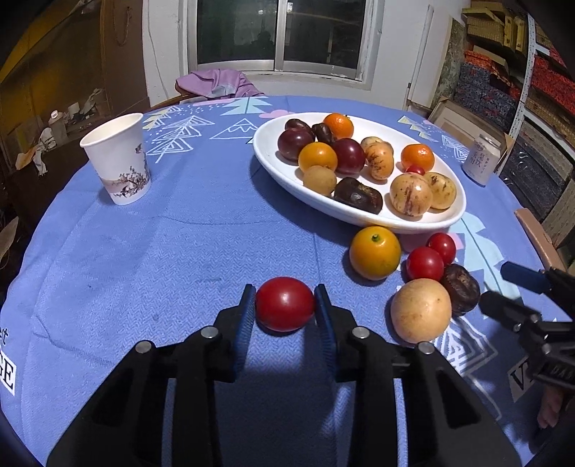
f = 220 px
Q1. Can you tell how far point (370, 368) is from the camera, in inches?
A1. 2.3 in

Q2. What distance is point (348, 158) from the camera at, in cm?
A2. 20.8 cm

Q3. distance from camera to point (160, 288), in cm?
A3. 13.5 cm

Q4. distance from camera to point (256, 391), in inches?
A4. 3.9 in

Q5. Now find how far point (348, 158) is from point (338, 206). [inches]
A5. 3.5 in

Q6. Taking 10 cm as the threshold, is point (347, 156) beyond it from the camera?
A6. yes

